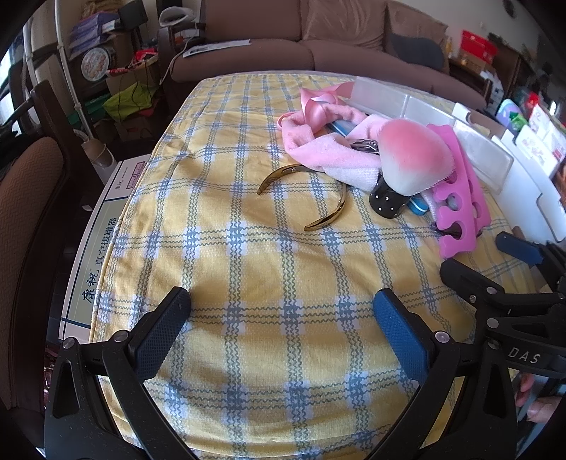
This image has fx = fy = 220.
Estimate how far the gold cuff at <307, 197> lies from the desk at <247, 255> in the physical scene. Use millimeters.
61 millimeters

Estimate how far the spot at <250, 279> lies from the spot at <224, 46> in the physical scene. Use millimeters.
989 millimeters

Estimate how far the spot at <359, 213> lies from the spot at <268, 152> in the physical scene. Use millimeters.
93 millimeters

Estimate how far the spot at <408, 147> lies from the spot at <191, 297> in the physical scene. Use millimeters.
141 millimeters

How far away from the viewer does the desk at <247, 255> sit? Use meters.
0.124 meters

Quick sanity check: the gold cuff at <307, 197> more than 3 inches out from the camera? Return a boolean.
true

